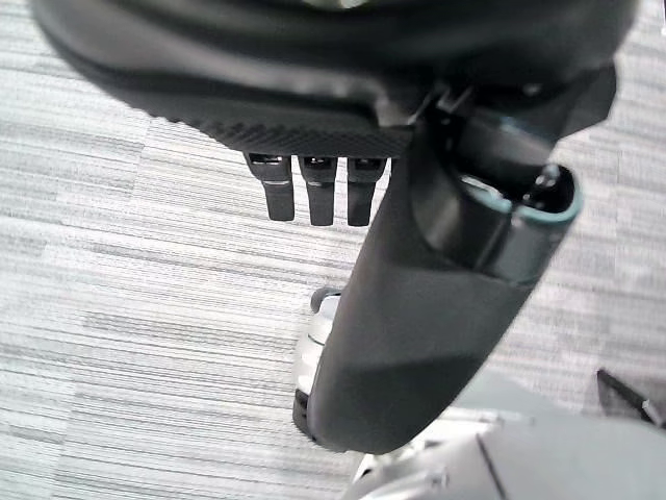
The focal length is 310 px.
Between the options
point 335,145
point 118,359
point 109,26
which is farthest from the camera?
point 118,359

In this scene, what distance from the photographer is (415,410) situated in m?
0.098

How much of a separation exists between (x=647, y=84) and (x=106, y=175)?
117.5 cm

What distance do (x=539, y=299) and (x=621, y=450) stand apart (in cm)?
52.0

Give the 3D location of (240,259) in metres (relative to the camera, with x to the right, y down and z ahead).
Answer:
(-0.204, -0.004, 0.599)

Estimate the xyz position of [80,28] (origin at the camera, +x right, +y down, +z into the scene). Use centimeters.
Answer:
(-3.9, -3.4, 4.5)

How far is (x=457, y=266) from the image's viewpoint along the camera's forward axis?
2.48 inches

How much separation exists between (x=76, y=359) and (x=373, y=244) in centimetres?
72.8

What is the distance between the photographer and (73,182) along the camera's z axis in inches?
22.71

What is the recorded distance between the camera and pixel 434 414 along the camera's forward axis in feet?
0.322

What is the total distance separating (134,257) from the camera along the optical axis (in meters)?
0.582

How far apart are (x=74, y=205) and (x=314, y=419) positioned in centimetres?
68.6

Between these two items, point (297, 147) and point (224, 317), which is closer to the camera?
point (297, 147)

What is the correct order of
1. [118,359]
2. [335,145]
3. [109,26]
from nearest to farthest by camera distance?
[109,26]
[335,145]
[118,359]

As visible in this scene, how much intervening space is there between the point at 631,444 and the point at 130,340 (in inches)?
27.22

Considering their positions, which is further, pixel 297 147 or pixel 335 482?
pixel 335 482

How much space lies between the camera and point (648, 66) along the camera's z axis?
72.4 centimetres

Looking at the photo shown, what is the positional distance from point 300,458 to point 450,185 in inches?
26.63

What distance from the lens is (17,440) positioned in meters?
0.558

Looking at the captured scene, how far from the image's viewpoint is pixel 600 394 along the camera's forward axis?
2.097 ft

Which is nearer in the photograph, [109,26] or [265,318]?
[109,26]

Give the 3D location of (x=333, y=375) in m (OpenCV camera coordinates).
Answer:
(-0.005, 0.036, 0.101)

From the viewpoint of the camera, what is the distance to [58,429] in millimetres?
567
